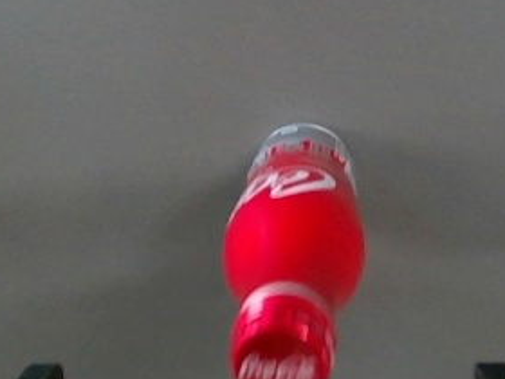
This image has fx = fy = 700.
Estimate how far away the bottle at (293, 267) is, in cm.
23.3
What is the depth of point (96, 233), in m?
0.351
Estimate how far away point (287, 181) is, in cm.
24.8
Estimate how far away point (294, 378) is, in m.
0.174
